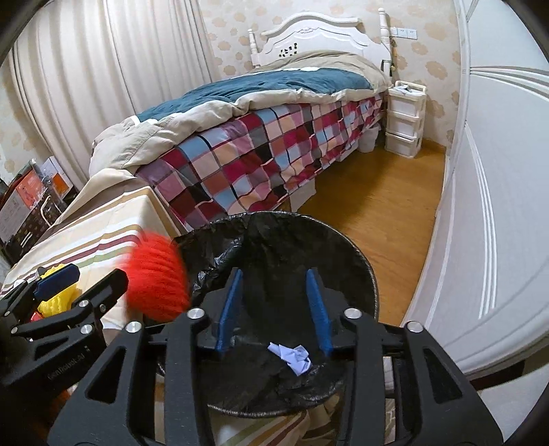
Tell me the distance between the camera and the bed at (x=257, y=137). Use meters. around 0.61 metres
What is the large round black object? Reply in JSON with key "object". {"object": "bin"}
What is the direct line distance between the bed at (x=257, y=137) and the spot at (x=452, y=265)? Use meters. around 0.64 metres
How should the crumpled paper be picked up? Pinch it lightly between the fingertips so it doesn't tear or slip out.
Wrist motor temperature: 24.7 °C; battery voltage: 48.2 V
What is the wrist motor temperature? The wrist motor temperature is 24.7 °C.
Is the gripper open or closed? The gripper is open.
